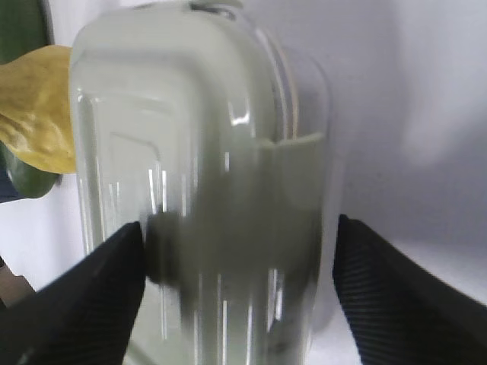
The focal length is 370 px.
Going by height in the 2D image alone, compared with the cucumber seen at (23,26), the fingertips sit lower.
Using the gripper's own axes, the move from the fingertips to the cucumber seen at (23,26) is 159 mm left, 54 mm up and 205 mm forward.
